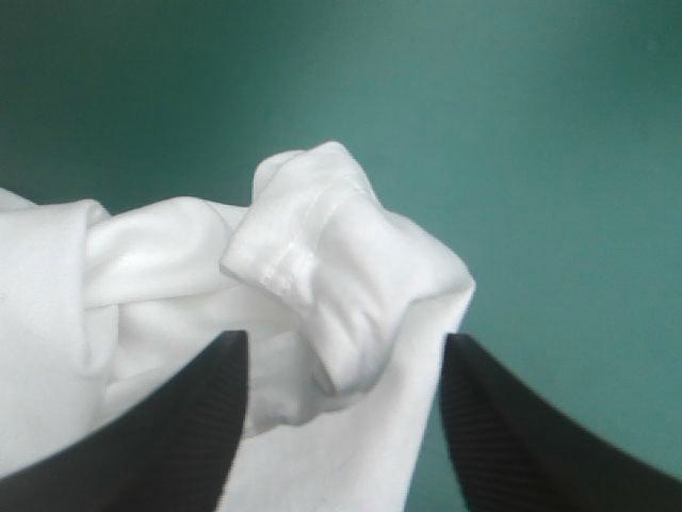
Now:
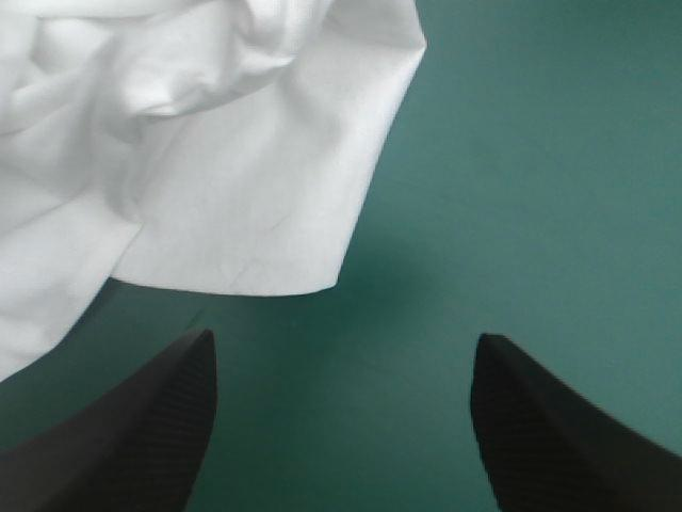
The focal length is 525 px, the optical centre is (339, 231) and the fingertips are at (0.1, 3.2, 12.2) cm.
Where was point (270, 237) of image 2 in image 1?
[337, 476]
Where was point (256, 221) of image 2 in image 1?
[323, 460]
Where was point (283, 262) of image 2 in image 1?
[351, 502]
